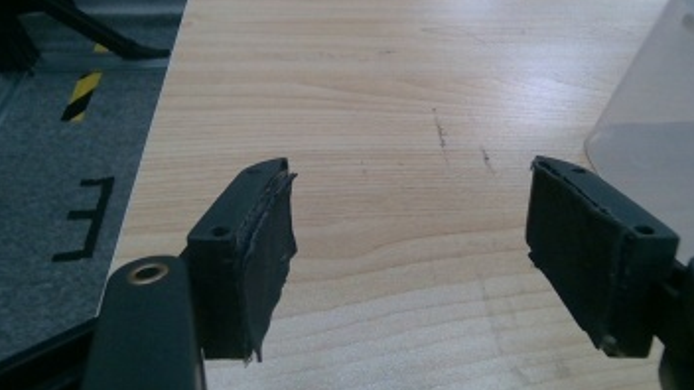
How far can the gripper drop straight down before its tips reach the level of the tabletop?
7 cm
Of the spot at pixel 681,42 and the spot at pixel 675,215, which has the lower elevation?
the spot at pixel 675,215
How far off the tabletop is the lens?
16 cm
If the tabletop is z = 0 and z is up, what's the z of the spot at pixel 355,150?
0 cm
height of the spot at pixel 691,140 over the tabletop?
5 cm
